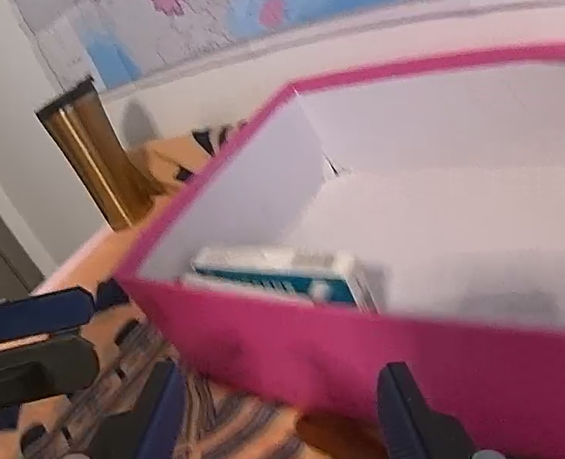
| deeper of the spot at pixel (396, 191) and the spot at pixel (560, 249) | the spot at pixel (396, 191) |
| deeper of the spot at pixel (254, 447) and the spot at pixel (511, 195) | the spot at pixel (511, 195) |
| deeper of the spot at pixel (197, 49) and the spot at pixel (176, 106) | the spot at pixel (176, 106) |
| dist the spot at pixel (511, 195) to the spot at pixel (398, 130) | 4.3 inches |
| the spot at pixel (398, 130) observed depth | 15.0 inches |
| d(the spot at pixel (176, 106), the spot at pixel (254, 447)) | 18.8 inches |
